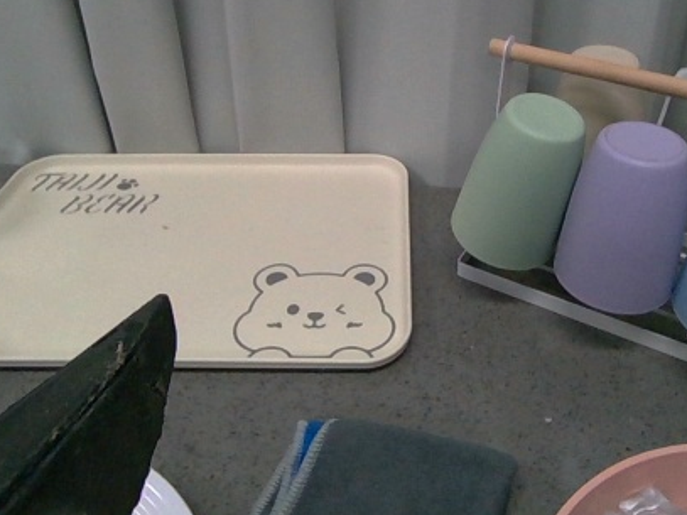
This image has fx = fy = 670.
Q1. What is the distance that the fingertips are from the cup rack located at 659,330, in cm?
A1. 42.5

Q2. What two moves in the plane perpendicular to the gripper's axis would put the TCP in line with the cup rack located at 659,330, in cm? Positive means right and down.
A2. 18.4, 26.8

